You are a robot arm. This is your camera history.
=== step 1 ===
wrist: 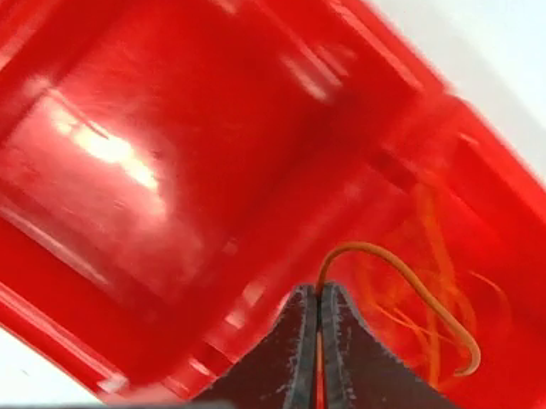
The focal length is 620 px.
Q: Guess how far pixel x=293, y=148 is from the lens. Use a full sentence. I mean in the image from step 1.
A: Pixel x=293, y=148 has a depth from the camera of 27.8 centimeters.
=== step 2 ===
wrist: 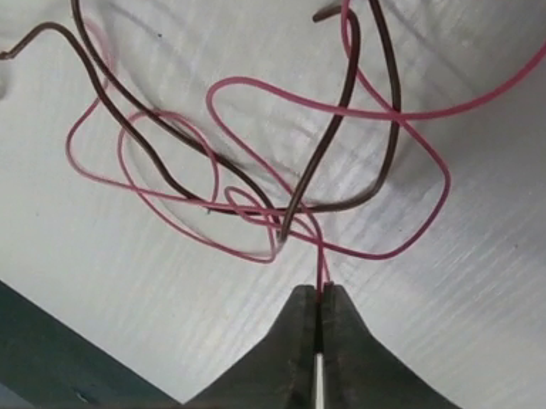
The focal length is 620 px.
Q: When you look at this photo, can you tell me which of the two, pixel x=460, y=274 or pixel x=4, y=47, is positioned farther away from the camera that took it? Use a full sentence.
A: Depth comparison of pixel x=460, y=274 and pixel x=4, y=47: the farther is pixel x=4, y=47.
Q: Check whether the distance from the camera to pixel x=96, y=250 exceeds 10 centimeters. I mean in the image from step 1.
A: Yep.
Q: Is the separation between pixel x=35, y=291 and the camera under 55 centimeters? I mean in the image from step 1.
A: Yep.
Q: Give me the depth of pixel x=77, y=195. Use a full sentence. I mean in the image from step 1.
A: By my estimate, pixel x=77, y=195 is 27.0 centimeters from the camera.
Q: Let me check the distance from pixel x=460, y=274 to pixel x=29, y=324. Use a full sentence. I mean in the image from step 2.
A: A straight line from pixel x=460, y=274 to pixel x=29, y=324 would be 23.8 centimeters long.
